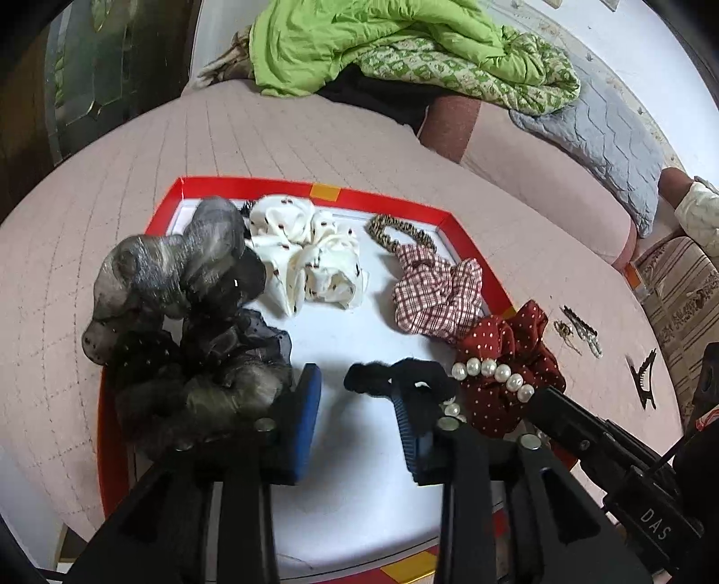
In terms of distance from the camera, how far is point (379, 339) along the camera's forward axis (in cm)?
16.5

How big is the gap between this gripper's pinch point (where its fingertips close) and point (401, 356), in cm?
4.2

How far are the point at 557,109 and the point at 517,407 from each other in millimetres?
724

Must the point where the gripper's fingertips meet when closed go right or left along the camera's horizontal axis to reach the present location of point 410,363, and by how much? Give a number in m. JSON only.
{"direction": "right", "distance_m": 0.022}

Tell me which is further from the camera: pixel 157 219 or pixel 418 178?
pixel 418 178

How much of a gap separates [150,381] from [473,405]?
0.523ft

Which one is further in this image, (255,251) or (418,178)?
(418,178)

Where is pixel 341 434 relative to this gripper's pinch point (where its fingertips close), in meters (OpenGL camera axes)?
(-0.008, -0.031, 0.005)

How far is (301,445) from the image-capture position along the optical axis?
6.8 cm

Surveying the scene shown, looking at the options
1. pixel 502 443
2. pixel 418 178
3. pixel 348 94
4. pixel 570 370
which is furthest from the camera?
pixel 348 94

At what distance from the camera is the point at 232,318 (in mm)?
105

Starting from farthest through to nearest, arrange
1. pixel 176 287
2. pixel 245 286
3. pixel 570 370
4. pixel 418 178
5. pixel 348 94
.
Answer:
pixel 348 94
pixel 418 178
pixel 570 370
pixel 245 286
pixel 176 287

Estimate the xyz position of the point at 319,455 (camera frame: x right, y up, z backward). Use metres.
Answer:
(-0.018, -0.073, -0.115)

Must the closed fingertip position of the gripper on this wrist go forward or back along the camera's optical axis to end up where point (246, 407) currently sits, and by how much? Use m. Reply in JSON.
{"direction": "back", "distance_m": 0.046}

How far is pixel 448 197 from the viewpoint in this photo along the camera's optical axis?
14.37 inches

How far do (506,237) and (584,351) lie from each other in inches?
7.74

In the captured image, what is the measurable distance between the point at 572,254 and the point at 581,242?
8.83 inches

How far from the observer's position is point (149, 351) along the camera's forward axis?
7.8 centimetres

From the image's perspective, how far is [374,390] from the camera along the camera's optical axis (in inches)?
4.46

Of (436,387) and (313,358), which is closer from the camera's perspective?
(436,387)

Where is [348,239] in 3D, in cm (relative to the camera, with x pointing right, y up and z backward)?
(-0.6, 4.0, -17.6)

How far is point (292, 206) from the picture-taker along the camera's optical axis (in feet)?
0.514

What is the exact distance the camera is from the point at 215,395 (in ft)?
0.267

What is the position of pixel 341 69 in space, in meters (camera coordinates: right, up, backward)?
(-0.036, 0.527, -0.466)

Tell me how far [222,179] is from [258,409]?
7.11 inches

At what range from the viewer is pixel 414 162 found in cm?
41.2

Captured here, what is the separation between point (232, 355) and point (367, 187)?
0.856 ft
